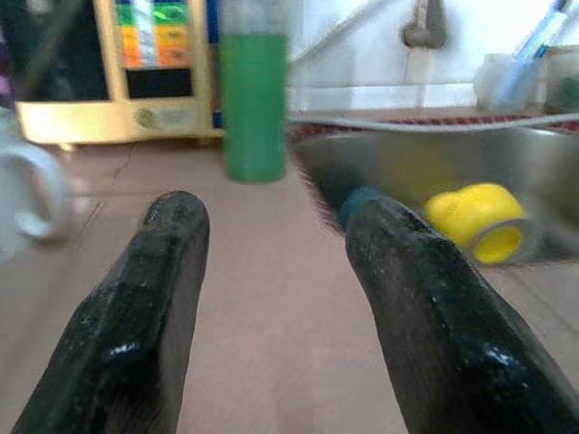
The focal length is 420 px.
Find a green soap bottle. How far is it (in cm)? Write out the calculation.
Pixel: (252, 47)
Endpoints: (221, 83), (284, 83)
Apparent size = 284 - 221 = 63 px
Physical size ≈ 5.4 cm
Depth = focal length × physical size / apparent size = 420 × 5.4 / 63 = 36.0 cm
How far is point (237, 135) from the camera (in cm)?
36.7
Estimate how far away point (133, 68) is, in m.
0.41
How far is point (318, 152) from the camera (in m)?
0.54
